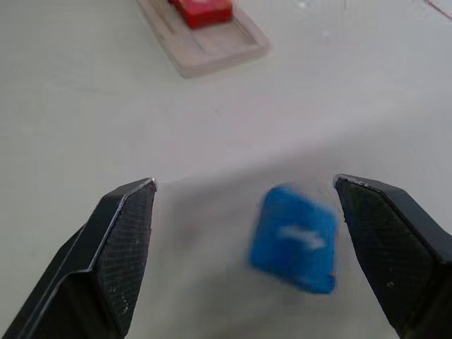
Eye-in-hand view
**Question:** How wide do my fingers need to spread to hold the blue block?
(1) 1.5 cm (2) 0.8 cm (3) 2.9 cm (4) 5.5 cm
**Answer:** 3

